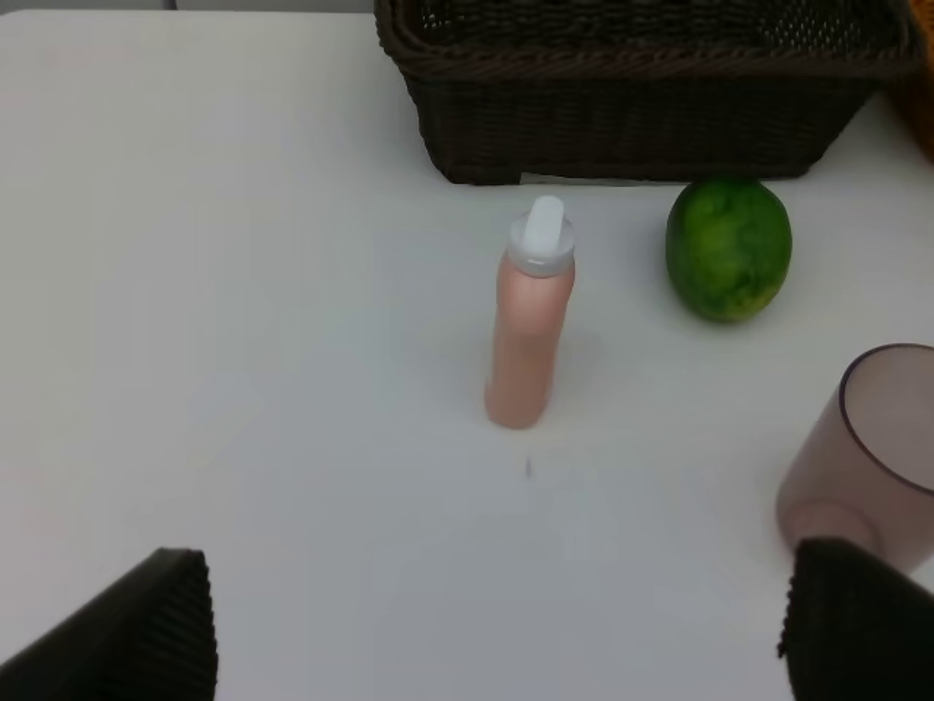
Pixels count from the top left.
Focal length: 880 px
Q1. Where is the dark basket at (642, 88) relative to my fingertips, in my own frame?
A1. 8.8 cm to the right; 2.1 cm up; 38.6 cm forward

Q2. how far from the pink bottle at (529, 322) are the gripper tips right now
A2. 24.8 cm

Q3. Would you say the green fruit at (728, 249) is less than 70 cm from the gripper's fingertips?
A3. Yes

